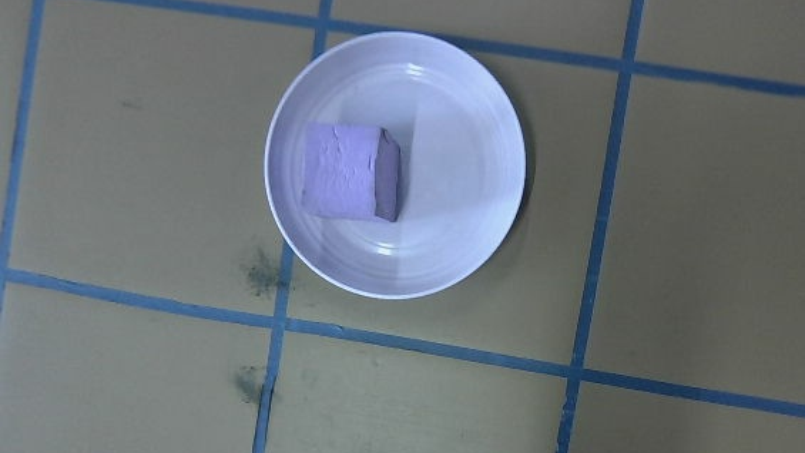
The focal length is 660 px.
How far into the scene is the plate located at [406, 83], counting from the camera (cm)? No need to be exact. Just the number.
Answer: 51
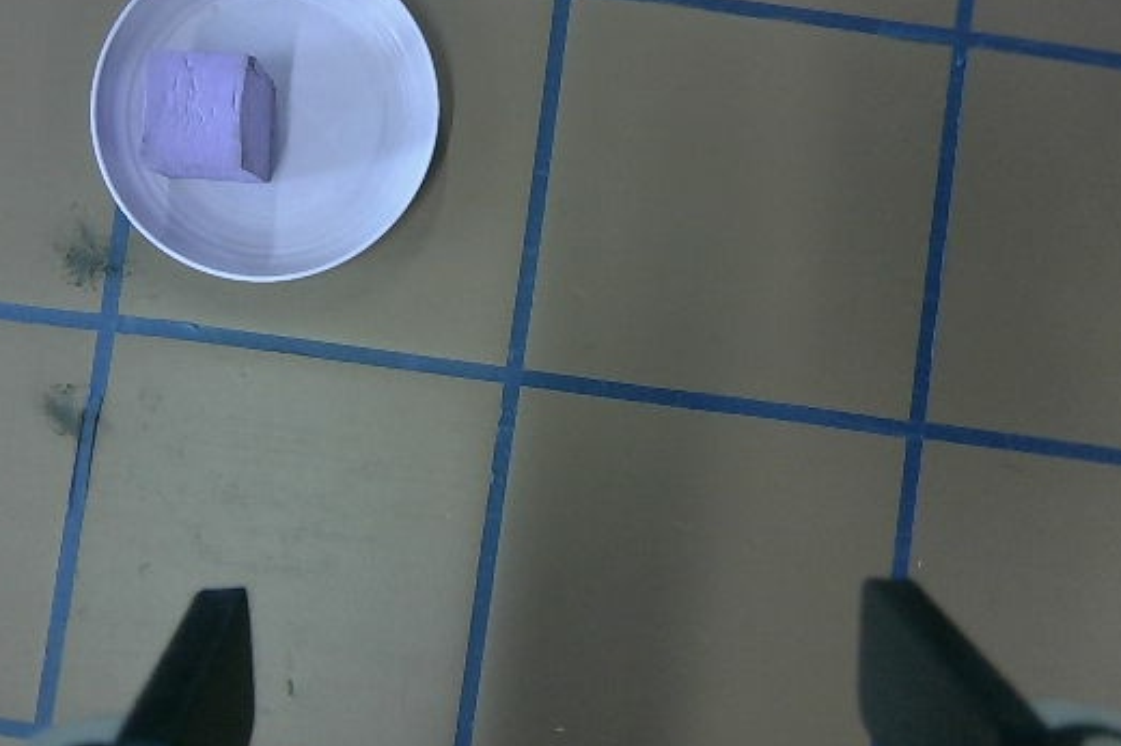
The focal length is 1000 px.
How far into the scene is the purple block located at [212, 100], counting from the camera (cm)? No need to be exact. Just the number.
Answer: 53
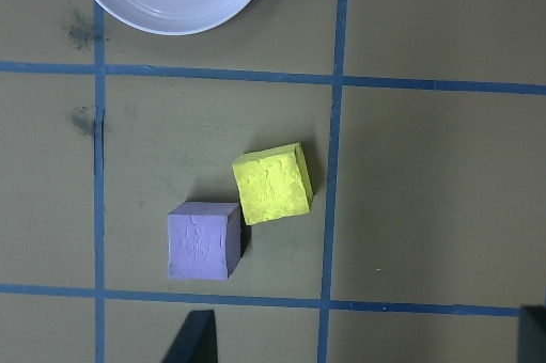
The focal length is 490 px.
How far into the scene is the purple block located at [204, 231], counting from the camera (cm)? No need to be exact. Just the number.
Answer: 46
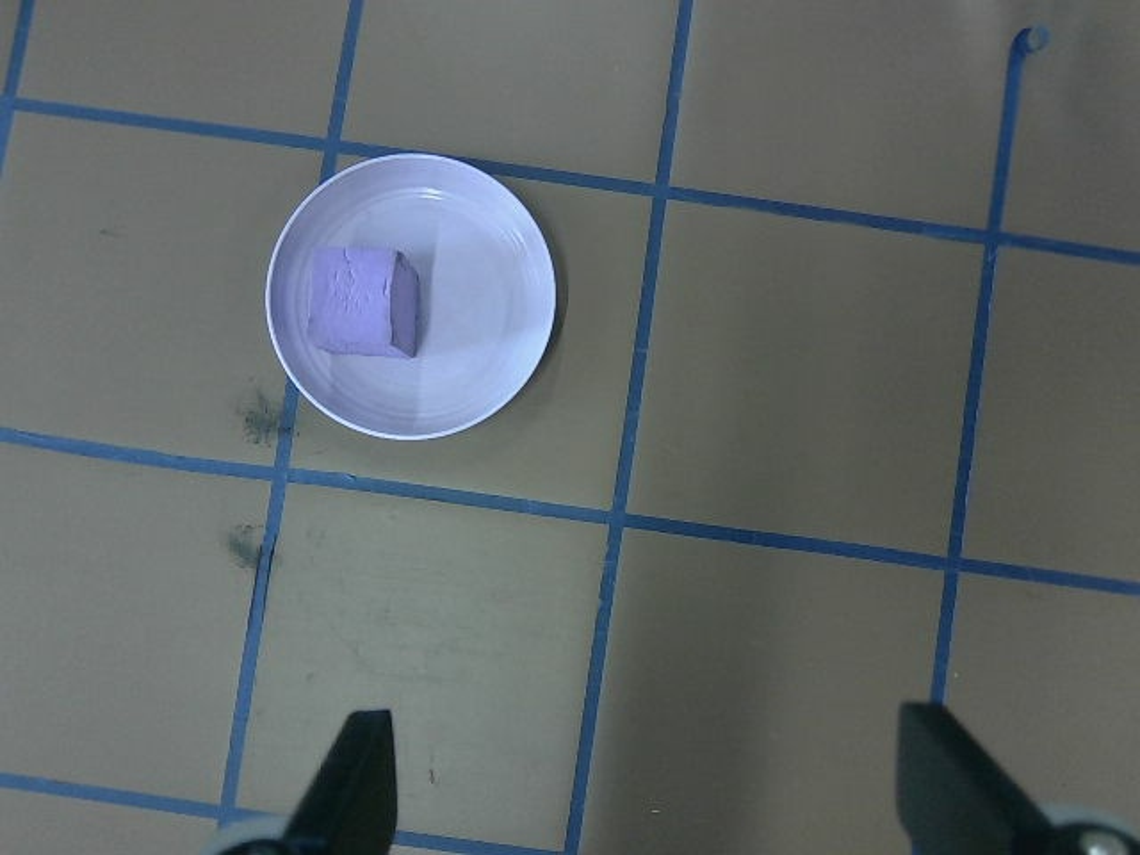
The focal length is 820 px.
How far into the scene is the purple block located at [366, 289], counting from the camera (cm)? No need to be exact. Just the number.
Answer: 53
